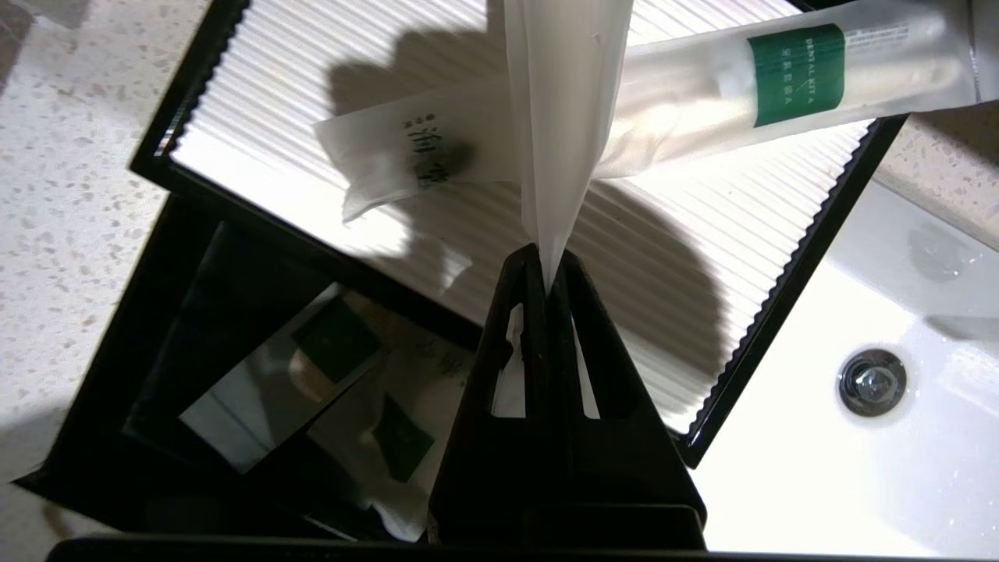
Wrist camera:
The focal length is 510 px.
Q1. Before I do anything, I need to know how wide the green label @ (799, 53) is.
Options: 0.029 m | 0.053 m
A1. 0.029 m

